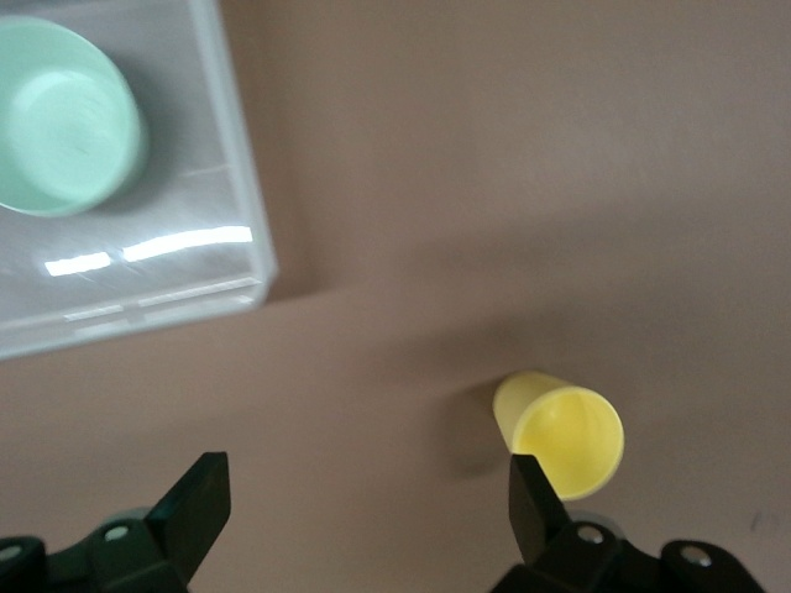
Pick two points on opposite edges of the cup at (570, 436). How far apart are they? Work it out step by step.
Actual size ≈ 10.1 cm
Edge pixels: (508, 377), (611, 475)
Apparent size = √((611 − 508)² + (475 − 377)²) = 142 px
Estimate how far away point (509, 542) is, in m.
0.416
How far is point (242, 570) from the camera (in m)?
0.399
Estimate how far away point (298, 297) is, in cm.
37.4
